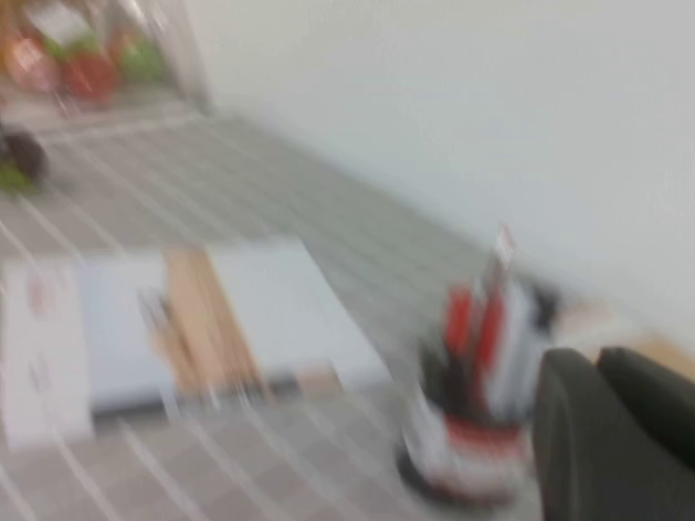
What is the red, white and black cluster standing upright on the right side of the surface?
It looks like a holder or cup packed with upright items, some of them red, though it's too blurry to be certain.
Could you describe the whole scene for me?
A blurry, tilted view shows a gray surface crossed by pale lines, with a plain white wall behind it. Flat white and tan items lie on the left, a red, white and black cluster stands on the right, and colorful red and green things sit in the far corner. A dark gripper part shows at the lower right edge.
From where this photo was taken, how far away is the blurred holder at (467, 447)?
36.0 centimetres
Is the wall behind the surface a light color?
Yes, the wall is plain and whitish.
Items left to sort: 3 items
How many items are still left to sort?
There are 3 items left to sort.
